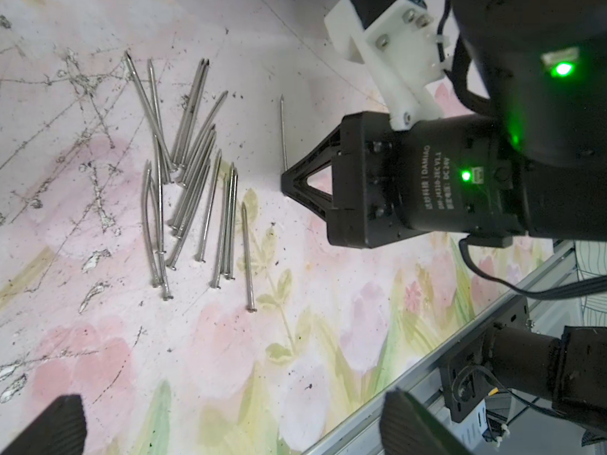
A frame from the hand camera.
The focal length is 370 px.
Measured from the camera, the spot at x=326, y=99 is 32.6 cm away.
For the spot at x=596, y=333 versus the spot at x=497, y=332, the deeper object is the spot at x=497, y=332.
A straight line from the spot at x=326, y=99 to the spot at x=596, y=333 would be 33.8 cm long.
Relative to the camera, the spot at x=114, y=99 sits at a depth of 20.4 cm.
